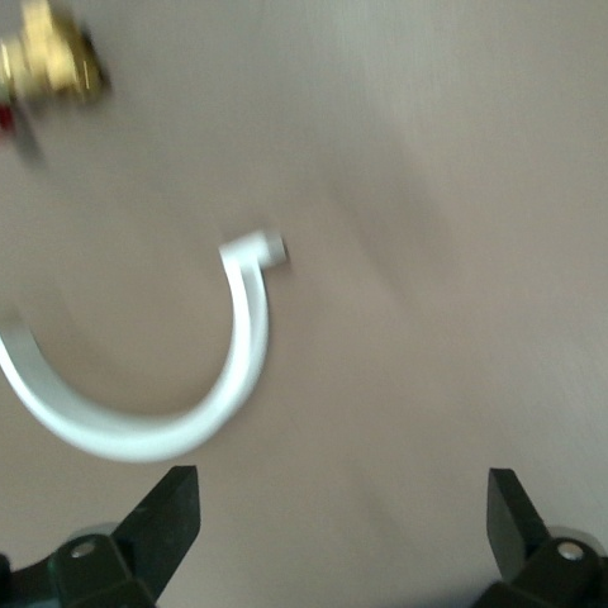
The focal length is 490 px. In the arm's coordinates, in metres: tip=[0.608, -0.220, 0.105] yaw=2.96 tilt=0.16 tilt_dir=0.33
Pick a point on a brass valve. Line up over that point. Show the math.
Brass valve: at (47, 62)
Going straight down, the gripper lands at: (383, 388)
Error right in the picture ≈ -0.164 m
Error up in the picture ≈ 0.172 m
Picture right, in the arm's axes = (cos(yaw), sin(yaw)) = (cos(2.96), sin(2.96)) = (-0.984, 0.181)
Picture up, in the arm's axes = (-sin(yaw), cos(yaw)) = (-0.181, -0.984)
Move = error right × picture right + error up × picture up = -0.164 × (-0.984, 0.181) + 0.172 × (-0.181, -0.984) = (0.130, -0.199) m
Goal = tip + move = (0.608, -0.220) + (0.130, -0.199) = (0.738, -0.419) m
Distance to move = √(0.130² + (-0.199)²) = 0.238 m
Lined up already (within 0.02 m)? 0.238 ≥ 0.02, so no
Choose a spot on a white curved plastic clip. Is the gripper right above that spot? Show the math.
White curved plastic clip: at (109, 433)
Going straight down, the gripper lands at: (383, 388)
Error right in the picture ≈ -0.160 m
Error up in the picture ≈ -0.027 m
Picture right, in the arm's axes = (cos(yaw), sin(yaw)) = (cos(2.96), sin(2.96)) = (-0.984, 0.181)
Picture up, in the arm's axes = (-sin(yaw), cos(yaw)) = (-0.181, -0.984)
Move = error right × picture right + error up × picture up = -0.160 × (-0.984, 0.181) + (-0.027) × (-0.181, -0.984) = (0.162, -0.002) m
Goal = tip + move = (0.608, -0.220) + (0.162, -0.002) = (0.770, -0.222) m
Distance to move = √(0.162² + (-0.002)²) = 0.162 m
Lined up (within 0.02 m)? 0.162 ≥ 0.02, so no
